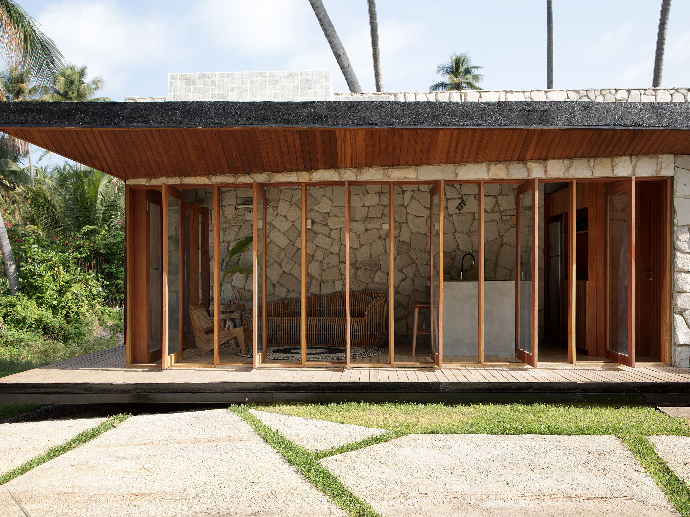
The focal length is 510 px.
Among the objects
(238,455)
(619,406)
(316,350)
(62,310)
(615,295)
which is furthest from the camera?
(62,310)

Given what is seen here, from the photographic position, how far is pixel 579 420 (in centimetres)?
489

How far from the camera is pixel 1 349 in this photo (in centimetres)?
984

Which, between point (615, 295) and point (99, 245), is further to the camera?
point (99, 245)

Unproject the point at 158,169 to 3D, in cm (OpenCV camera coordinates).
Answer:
(-223, -106, 602)

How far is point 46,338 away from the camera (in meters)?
10.5

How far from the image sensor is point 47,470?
3832 millimetres

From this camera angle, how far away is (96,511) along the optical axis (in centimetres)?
310

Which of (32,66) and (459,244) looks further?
(32,66)

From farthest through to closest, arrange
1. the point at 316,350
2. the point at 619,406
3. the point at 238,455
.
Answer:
the point at 316,350
the point at 619,406
the point at 238,455

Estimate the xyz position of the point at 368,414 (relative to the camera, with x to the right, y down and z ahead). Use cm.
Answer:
(24, 156, 506)

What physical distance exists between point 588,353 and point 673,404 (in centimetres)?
153

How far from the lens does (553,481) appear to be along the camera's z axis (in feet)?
11.7

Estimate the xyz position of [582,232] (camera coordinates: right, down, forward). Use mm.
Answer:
(3326, -358, 7173)

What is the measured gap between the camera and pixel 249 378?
5.59 m

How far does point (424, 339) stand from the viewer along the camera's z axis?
858cm

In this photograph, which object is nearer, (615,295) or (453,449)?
(453,449)

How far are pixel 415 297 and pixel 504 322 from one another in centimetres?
225

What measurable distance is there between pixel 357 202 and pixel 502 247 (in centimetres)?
260

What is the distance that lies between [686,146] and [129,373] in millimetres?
6919

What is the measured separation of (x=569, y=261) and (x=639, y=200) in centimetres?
142

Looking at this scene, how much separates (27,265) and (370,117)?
9.16 metres

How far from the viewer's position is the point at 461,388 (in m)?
5.44
